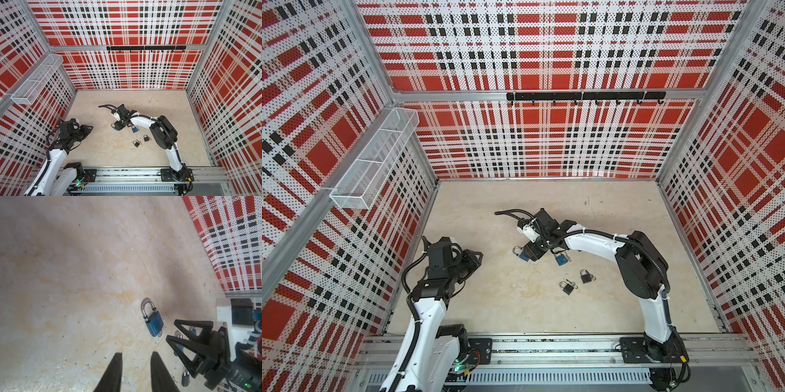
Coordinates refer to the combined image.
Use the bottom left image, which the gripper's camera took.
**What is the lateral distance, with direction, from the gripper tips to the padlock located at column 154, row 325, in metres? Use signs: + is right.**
0.045

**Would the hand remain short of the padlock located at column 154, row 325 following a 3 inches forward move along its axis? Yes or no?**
Yes.

